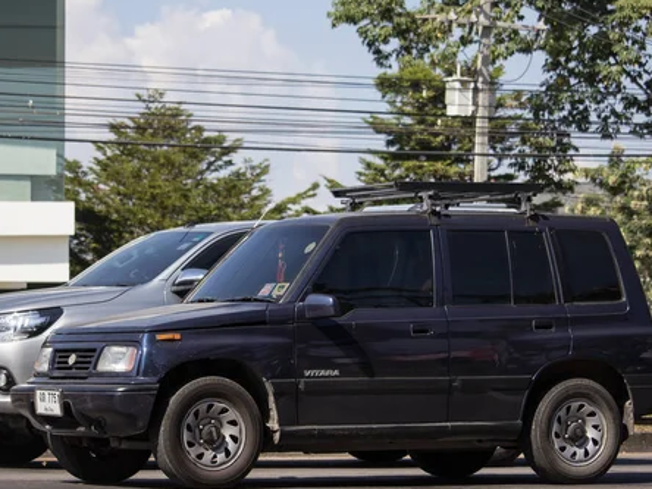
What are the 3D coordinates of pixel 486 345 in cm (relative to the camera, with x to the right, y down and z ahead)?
(110, 70, 1102)

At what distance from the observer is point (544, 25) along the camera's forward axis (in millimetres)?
35662

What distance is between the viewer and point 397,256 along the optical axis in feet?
36.3

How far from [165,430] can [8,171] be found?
1231 inches

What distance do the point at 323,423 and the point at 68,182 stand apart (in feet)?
185

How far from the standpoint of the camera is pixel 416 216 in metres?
11.2

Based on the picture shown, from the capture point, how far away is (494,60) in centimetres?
3558

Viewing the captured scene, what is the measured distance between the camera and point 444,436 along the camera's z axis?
10.9 m

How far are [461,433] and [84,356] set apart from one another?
261 cm

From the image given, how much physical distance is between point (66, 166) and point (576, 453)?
187 feet

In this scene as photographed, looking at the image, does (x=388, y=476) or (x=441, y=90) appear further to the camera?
(x=441, y=90)

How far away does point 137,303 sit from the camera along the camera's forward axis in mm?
12742

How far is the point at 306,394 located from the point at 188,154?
5710cm

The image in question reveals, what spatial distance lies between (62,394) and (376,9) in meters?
27.7

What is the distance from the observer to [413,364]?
10.8 m

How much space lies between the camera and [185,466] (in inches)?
396

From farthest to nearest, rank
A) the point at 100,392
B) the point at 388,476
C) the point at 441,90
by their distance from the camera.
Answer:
the point at 441,90 → the point at 388,476 → the point at 100,392

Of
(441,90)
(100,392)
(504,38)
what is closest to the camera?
(100,392)

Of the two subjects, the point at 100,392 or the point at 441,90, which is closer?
the point at 100,392

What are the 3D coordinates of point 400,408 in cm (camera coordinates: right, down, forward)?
(50, 110, 1072)

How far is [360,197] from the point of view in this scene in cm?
1236

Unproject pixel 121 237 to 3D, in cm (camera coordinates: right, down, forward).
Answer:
(-850, -30, 6628)

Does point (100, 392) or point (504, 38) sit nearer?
point (100, 392)
